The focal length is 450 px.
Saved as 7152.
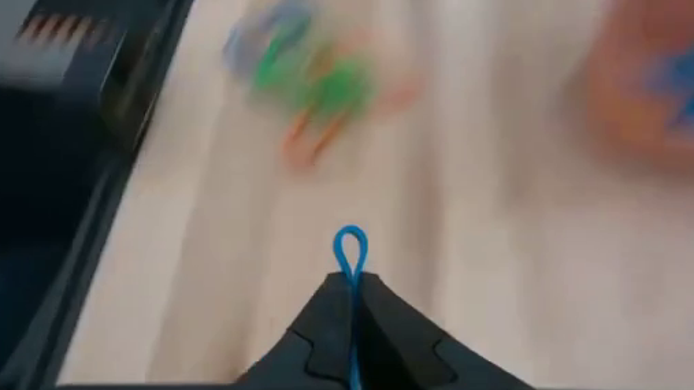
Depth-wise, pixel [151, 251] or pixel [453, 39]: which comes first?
pixel [151, 251]

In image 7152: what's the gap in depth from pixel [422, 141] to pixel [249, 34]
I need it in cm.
approximately 4.5 centimetres

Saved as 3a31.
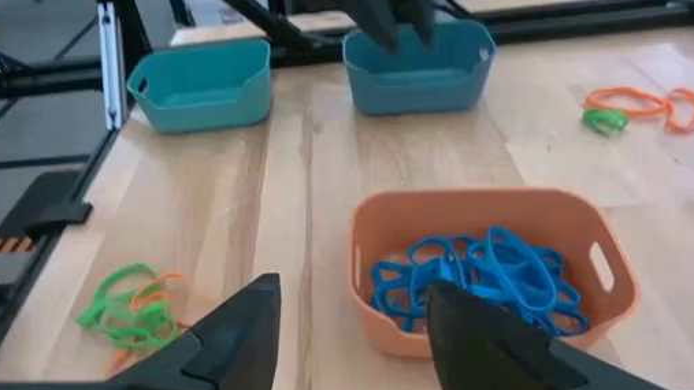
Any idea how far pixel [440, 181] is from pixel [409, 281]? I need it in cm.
approximately 13.6 centimetres

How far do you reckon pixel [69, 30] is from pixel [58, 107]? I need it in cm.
approximately 106.7 centimetres

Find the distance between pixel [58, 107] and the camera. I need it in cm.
approximately 223.4 centimetres

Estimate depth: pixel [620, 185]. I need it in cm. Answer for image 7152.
approximately 26.3 centimetres

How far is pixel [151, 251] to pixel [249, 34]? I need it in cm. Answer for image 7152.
approximately 17.3 centimetres

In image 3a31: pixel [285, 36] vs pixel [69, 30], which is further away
pixel [69, 30]

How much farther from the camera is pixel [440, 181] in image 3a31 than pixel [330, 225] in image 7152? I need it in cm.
15.9 centimetres

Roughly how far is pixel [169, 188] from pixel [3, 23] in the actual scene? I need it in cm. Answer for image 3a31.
approximately 384.8 centimetres

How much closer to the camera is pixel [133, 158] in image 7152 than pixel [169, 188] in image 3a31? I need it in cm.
15.4 centimetres

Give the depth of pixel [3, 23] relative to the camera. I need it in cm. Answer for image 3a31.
approximately 315.9 centimetres

